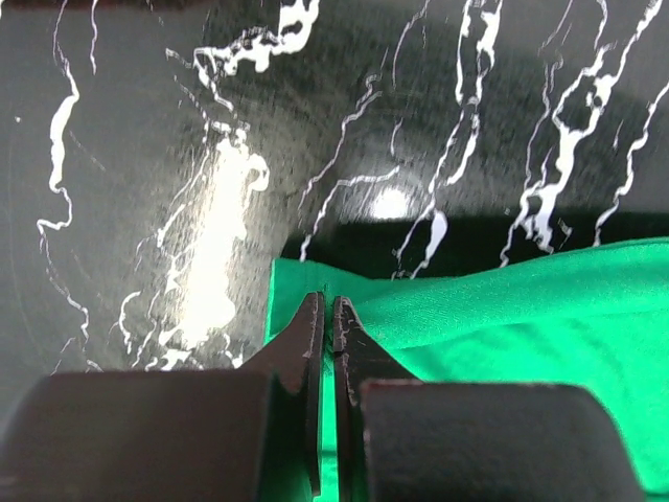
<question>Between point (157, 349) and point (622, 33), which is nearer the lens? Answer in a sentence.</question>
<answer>Point (622, 33) sits closer.</answer>
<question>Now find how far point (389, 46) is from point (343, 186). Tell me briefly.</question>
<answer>Approximately 7.0 centimeters.</answer>
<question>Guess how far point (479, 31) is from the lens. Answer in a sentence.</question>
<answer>The depth is 19.2 centimeters.</answer>
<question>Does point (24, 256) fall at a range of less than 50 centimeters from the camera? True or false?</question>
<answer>true</answer>
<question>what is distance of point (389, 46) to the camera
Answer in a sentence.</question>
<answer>I'd estimate 19.3 centimeters.</answer>
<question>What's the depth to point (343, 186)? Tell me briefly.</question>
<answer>21.2 centimeters.</answer>
